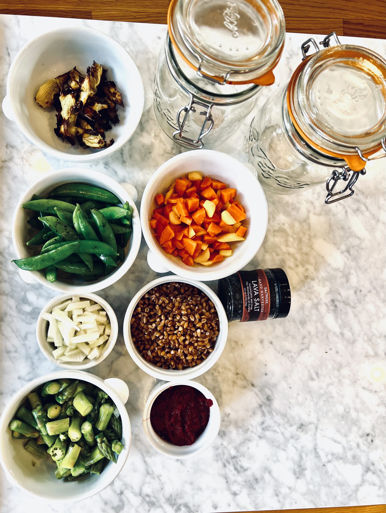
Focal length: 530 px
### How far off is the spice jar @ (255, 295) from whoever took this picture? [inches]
The spice jar @ (255, 295) sits about 21.6 in away.

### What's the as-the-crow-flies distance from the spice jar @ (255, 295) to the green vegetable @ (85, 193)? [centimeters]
They're about 20.2 cm apart.

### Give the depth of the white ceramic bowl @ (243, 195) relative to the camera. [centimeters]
Looks like 54.0 cm.

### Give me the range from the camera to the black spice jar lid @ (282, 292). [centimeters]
I'd estimate 55.5 cm.

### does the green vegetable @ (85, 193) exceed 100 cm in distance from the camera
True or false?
False.

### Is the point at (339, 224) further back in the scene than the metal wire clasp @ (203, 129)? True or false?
True.

